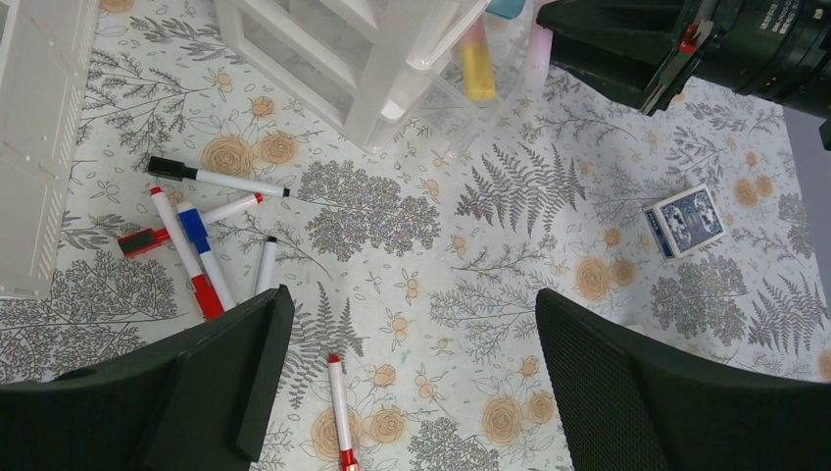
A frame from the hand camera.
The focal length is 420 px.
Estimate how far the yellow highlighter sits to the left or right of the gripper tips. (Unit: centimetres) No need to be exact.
The left-right offset of the yellow highlighter with respect to the end effector is 5 centimeters right.
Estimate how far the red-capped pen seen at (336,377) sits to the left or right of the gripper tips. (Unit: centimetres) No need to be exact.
The left-right offset of the red-capped pen seen at (336,377) with respect to the end effector is 6 centimeters left.
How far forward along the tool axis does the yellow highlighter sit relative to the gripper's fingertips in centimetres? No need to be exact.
In the gripper's forward direction, the gap from the tips to the yellow highlighter measures 22 centimeters.
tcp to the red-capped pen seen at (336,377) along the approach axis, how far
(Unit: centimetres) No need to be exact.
Depth-wise, along the approach, the red-capped pen seen at (336,377) lies in front of the fingers by 5 centimeters.
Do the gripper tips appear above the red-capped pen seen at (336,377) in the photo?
Yes.
